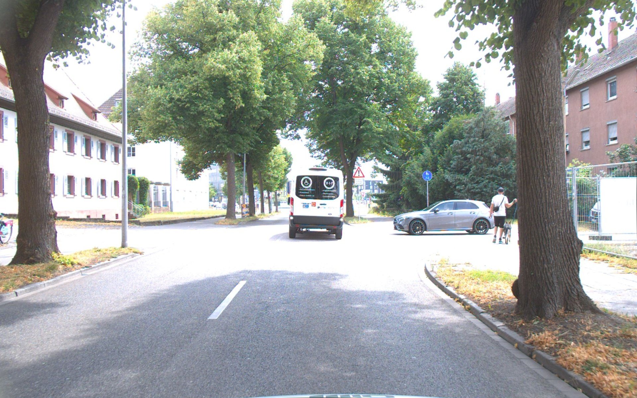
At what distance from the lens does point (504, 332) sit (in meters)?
6.14

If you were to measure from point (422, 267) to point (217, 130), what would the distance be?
2388 cm

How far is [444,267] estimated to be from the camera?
35.7ft

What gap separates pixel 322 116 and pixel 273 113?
1057 cm

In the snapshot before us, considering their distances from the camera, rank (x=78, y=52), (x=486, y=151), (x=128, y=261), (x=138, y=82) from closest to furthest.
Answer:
(x=78, y=52)
(x=128, y=261)
(x=138, y=82)
(x=486, y=151)

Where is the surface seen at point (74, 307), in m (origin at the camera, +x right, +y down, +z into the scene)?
(-3.53, 1.52, 7.58)

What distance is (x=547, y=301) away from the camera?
6.07 m

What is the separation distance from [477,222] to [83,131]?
32.1 meters

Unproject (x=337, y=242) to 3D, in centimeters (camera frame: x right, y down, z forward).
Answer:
(47, 152, 1816)

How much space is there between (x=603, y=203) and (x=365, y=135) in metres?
22.8

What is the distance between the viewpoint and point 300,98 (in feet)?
125

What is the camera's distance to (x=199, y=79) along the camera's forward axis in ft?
97.4

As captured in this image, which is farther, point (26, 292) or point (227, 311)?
point (26, 292)

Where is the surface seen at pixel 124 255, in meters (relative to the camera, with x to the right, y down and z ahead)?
(-5.12, 1.46, 13.75)

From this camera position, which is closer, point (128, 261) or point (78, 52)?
point (78, 52)

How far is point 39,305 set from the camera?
25.9ft

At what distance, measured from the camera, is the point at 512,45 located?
269 inches

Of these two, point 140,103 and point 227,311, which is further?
point 140,103

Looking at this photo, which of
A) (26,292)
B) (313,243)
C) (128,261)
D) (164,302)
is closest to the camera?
(164,302)

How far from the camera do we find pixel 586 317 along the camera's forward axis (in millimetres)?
5874

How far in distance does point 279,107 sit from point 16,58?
2392 cm

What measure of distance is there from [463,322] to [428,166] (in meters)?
30.7

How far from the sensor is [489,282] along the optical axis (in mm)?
9008
